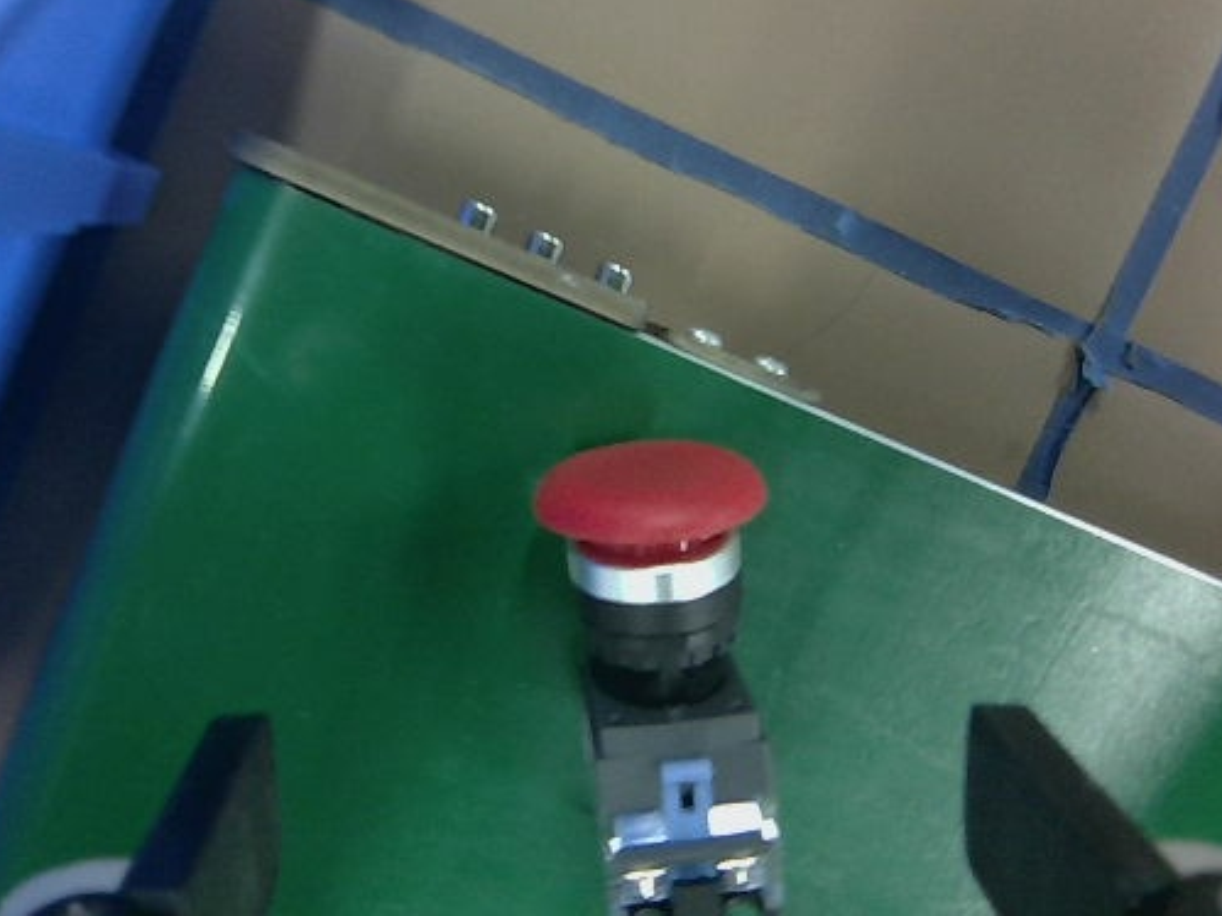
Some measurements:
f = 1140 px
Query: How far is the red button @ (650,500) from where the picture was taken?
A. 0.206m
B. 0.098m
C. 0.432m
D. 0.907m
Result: A. 0.206m
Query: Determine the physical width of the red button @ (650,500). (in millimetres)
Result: 22mm
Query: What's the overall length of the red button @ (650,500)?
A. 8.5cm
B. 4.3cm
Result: B. 4.3cm
